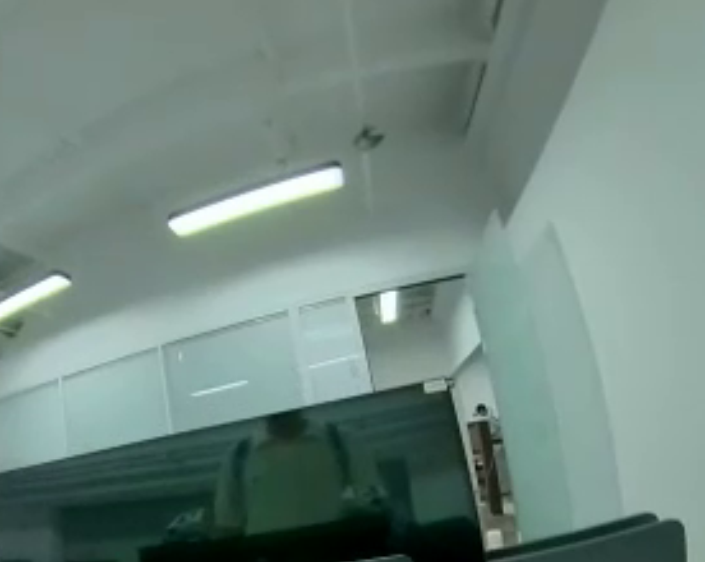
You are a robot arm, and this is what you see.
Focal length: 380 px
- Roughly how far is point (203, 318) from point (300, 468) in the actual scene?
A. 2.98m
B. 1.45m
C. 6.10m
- A
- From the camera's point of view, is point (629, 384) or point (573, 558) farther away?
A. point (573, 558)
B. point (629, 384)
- B
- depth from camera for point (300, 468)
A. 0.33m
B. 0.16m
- A
